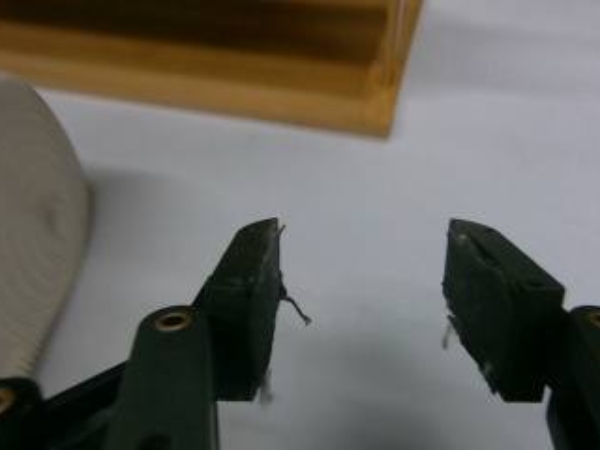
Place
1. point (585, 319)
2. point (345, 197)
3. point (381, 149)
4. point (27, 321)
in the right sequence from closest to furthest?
point (585, 319) < point (27, 321) < point (345, 197) < point (381, 149)

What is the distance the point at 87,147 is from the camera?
0.221 metres

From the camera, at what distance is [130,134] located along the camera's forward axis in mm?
227

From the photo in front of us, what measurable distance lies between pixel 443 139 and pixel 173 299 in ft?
0.504

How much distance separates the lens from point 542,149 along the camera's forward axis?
0.203 m

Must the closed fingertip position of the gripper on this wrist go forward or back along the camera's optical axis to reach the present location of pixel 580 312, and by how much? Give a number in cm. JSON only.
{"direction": "back", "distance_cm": 4.7}

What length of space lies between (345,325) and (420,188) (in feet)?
0.260

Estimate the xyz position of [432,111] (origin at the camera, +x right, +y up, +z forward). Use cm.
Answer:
(7.6, 6.5, 22.8)

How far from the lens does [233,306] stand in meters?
0.072

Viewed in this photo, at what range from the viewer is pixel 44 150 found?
0.496 ft

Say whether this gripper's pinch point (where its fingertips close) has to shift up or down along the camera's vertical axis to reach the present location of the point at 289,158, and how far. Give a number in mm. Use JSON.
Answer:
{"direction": "up", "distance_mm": 40}

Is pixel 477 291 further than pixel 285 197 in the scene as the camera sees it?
No

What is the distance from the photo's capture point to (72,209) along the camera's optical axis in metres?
0.169

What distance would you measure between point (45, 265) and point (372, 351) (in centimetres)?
11.8

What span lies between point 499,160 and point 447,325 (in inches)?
3.94

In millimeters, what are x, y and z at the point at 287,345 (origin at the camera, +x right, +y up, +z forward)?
(-4, -42, 144)

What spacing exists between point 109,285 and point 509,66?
10.39 inches

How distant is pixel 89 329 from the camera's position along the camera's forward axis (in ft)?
0.502

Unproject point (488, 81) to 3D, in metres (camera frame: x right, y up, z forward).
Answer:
(0.118, 0.090, 0.246)

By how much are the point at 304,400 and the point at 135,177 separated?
13.5cm

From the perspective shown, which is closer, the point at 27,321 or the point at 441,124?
the point at 27,321

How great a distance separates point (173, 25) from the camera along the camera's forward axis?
11.86 inches

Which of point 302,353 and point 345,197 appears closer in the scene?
point 302,353

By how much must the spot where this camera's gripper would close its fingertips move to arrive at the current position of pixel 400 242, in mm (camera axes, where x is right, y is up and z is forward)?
(26, -1, 58)

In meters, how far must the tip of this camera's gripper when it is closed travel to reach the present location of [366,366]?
0.049

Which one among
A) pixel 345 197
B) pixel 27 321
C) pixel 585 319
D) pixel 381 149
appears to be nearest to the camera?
pixel 585 319

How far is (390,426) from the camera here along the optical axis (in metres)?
0.125
